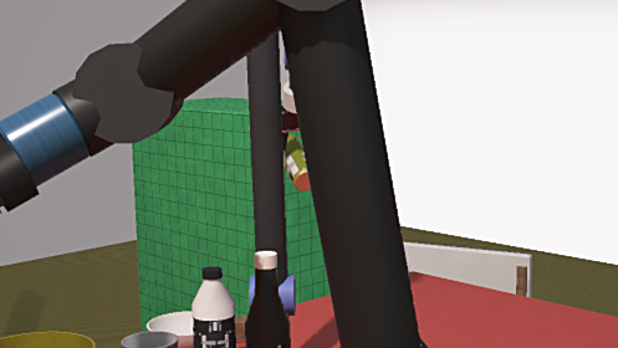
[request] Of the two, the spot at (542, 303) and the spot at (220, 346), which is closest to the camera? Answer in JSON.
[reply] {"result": "spot at (220, 346)"}
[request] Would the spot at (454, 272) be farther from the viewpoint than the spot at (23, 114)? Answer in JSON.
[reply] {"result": true}
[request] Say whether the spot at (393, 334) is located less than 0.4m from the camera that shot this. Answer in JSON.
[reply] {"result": false}
